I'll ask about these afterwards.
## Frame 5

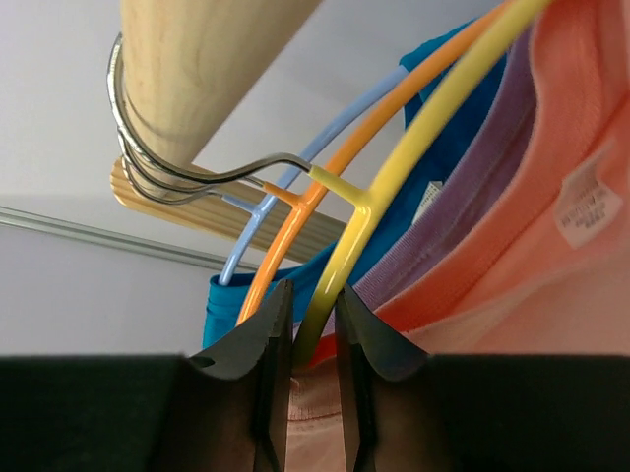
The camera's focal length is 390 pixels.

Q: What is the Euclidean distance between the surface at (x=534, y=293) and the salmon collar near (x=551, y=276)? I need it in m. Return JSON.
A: {"answer_m": 0.009}
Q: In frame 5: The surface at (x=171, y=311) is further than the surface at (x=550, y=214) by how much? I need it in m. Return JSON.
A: {"answer_m": 0.737}
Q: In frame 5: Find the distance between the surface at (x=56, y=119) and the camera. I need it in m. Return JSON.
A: {"answer_m": 0.518}
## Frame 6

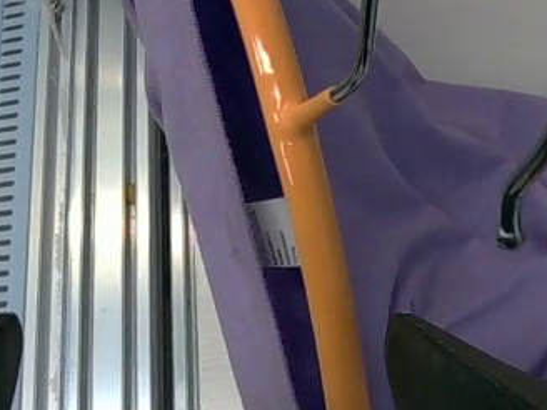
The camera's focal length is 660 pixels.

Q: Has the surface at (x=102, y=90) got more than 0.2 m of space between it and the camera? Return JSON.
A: {"answer": true}
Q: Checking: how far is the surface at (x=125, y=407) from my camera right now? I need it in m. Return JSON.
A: {"answer_m": 0.389}
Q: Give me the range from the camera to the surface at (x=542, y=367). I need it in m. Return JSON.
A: {"answer_m": 0.309}
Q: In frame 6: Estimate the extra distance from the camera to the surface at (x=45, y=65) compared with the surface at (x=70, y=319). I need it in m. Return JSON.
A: {"answer_m": 0.068}
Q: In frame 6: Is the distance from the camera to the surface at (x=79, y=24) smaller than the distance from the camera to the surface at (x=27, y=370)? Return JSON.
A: {"answer": false}
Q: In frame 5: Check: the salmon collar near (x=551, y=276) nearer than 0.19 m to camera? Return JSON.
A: {"answer": true}
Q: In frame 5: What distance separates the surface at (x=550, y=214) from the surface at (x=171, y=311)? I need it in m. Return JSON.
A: {"answer_m": 0.872}
